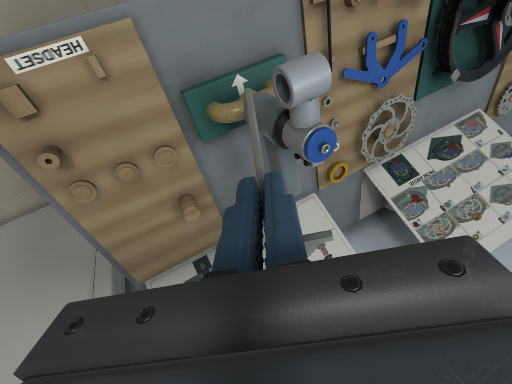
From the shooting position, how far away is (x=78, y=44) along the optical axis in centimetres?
28.9

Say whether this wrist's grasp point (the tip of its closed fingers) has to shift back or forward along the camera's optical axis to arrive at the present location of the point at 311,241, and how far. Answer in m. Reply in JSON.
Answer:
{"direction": "back", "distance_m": 0.021}

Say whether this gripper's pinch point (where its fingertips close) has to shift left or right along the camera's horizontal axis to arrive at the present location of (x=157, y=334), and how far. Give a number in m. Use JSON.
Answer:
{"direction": "left", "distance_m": 0.027}

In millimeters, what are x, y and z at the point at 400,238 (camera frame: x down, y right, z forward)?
(131, 407, 711)

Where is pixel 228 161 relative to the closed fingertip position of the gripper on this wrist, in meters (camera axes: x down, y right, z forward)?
(-0.054, -0.055, 0.311)

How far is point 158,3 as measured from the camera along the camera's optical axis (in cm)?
30.7

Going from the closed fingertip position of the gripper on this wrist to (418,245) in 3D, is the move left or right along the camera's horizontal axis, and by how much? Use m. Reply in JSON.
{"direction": "right", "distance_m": 0.034}

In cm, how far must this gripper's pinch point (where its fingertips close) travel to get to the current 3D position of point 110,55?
28.8

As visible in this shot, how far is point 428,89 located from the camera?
584 millimetres

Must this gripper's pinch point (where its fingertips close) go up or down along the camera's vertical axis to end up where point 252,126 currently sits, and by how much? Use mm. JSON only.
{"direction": "up", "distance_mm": 42}

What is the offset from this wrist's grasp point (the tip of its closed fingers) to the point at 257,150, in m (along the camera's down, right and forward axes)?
(-0.025, -0.003, 0.009)

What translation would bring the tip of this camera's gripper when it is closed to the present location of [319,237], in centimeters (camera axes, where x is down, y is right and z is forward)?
(2.6, 2.9, -2.2)

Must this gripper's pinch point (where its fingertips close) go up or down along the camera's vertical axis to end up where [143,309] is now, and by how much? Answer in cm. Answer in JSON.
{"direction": "down", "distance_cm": 3.2}

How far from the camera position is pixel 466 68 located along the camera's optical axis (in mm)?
603

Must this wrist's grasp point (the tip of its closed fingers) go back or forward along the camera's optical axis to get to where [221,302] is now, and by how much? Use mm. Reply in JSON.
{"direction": "back", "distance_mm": 92}

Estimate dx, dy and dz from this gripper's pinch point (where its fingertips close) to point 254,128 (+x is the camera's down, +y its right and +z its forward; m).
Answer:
(-0.041, -0.005, 0.017)

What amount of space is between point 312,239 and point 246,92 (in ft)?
0.384

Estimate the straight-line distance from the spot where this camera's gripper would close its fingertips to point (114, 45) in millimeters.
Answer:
288
